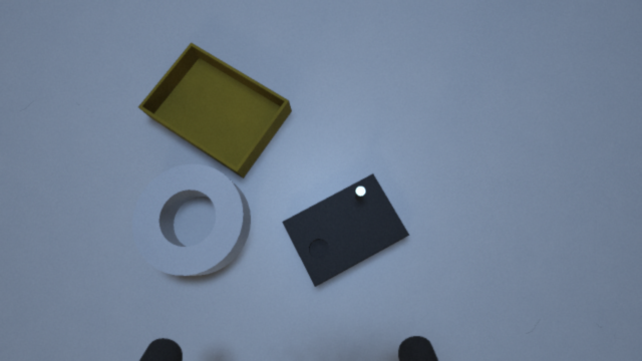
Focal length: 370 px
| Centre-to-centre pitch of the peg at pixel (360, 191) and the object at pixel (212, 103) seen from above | 10 cm |
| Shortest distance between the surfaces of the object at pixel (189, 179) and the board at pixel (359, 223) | 2 cm |
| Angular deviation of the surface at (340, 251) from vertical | 90 degrees |
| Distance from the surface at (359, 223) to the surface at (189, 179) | 10 cm |
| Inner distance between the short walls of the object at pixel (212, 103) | 7 cm |
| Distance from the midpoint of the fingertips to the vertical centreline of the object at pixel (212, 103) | 14 cm |
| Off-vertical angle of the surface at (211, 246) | 90 degrees |
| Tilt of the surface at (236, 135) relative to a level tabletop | 0 degrees |
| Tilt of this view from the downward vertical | 14 degrees |
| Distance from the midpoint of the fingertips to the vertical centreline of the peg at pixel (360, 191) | 8 cm |
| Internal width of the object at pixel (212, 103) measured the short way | 5 cm |
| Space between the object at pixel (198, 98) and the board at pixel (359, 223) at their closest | 4 cm |
